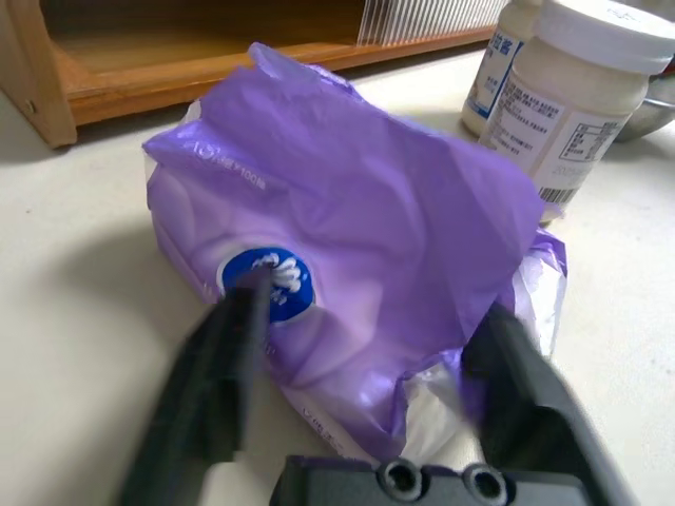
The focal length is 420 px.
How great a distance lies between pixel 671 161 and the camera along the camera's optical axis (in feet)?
1.058

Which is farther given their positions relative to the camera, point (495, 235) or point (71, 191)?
point (71, 191)

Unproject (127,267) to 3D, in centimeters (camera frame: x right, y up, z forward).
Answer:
(-8.3, -0.5, 16.4)

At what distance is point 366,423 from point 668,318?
179 millimetres

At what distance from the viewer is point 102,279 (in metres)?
0.158

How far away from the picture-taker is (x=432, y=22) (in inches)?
15.00

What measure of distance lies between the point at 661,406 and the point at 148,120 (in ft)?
0.935

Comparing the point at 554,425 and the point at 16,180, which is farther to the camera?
the point at 16,180

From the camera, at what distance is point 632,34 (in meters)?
0.161

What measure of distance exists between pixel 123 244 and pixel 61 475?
8.9 centimetres

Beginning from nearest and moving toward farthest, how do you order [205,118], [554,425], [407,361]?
[554,425]
[407,361]
[205,118]

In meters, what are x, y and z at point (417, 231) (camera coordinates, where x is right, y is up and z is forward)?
(0.020, 0.006, 0.107)

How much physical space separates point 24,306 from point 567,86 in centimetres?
23.3

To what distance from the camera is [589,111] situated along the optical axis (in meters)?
0.182

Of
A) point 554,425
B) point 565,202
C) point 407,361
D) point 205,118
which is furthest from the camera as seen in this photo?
point 565,202

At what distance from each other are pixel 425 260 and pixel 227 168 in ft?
0.231

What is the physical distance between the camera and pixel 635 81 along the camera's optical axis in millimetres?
175

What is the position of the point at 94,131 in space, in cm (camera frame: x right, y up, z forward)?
(-13.5, 6.9, 22.9)

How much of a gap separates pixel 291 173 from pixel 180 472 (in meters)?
0.087

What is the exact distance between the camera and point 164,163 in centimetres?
14.0

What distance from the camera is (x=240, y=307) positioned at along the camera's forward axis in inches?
3.86

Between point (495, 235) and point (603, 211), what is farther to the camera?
point (603, 211)

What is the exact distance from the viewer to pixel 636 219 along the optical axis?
25.5 cm
